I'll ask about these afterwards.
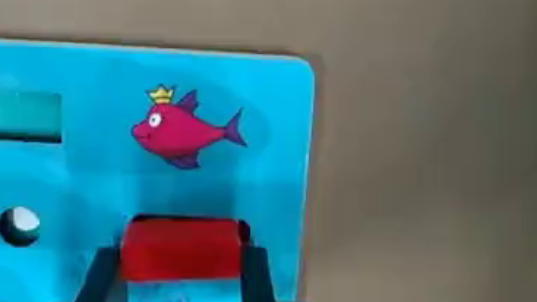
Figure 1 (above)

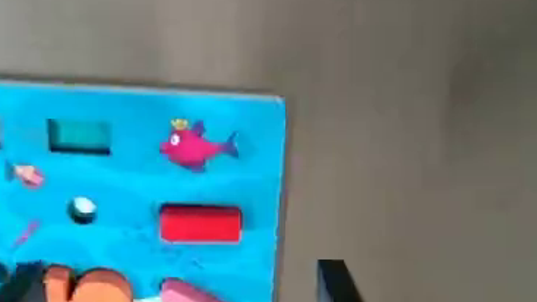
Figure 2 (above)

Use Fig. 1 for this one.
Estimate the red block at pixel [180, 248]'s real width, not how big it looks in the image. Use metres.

0.017 m

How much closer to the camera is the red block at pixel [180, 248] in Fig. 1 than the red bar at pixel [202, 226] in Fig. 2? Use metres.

0.078 m

